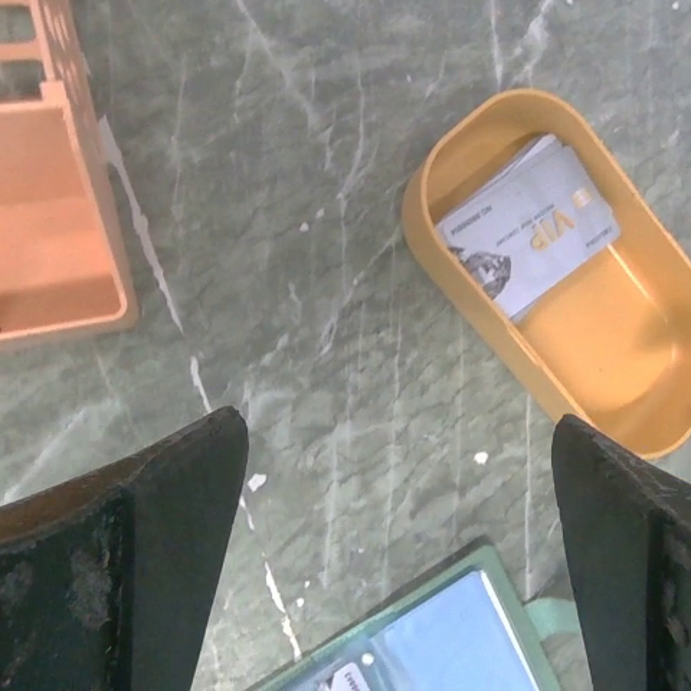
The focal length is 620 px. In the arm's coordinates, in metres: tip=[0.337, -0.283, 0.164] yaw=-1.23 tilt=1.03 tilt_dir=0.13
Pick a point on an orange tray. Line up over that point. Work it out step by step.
Orange tray: at (616, 351)
Spot straight below the gripper: (303, 419)
Gap right in the image: about 0.172 m
Gap up in the image: about 0.038 m
Image right, in the arm's axes = (cos(yaw), sin(yaw)) = (cos(-1.23), sin(-1.23)) = (0.334, -0.942)
Image up, in the arm's axes = (-sin(yaw), cos(yaw)) = (0.942, 0.334)
Move = gap right * image right + gap up * image up = 0.172 * (0.334, -0.942) + 0.038 * (0.942, 0.334) = (0.093, -0.149) m
Target = tip + move = (0.337, -0.283) + (0.093, -0.149) = (0.430, -0.432) m
Length of the move = sqrt(0.093^2 + (-0.149)^2) = 0.176 m
Lined up before moving (within 0.02 m)? 0.176 >= 0.02, so no
